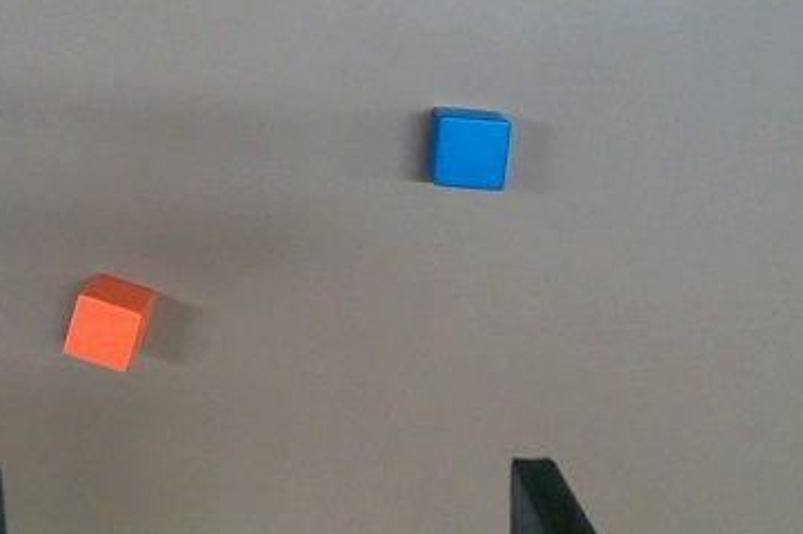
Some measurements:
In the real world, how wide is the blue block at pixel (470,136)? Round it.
0.05 m
